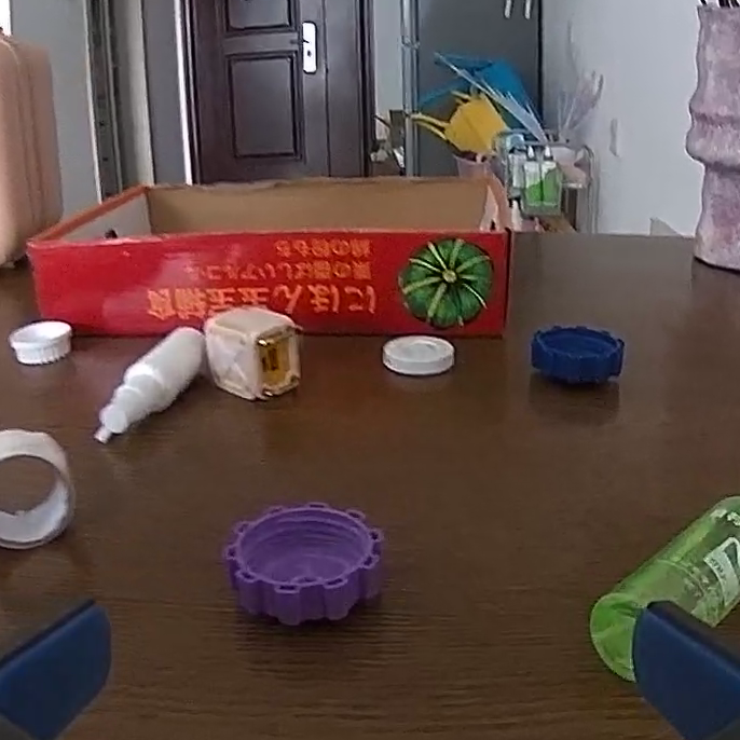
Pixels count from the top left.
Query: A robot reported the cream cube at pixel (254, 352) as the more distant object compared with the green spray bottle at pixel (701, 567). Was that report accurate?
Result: yes
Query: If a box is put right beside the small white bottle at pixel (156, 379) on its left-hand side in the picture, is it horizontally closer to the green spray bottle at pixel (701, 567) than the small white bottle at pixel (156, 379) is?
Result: no
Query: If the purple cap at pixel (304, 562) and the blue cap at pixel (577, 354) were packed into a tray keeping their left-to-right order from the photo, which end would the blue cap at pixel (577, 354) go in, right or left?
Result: right
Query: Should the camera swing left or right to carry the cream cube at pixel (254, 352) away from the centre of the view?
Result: right
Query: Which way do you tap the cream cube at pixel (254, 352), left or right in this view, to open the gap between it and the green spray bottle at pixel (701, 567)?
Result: left
